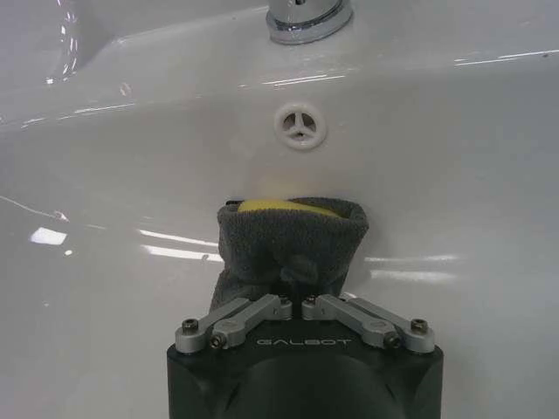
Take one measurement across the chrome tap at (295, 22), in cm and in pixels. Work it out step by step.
Actual size ≈ 4.5 cm
Edges: (266, 22), (348, 22)
Size in pixels = 348 - 266 = 82 px
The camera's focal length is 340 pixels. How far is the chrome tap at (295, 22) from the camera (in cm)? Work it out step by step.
Distance from the camera = focal length * actual size / size in pixels = 340 * 4.5 / 82 = 18.7 cm
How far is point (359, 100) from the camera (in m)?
0.162
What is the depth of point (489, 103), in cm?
14.3
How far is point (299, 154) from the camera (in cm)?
18.9
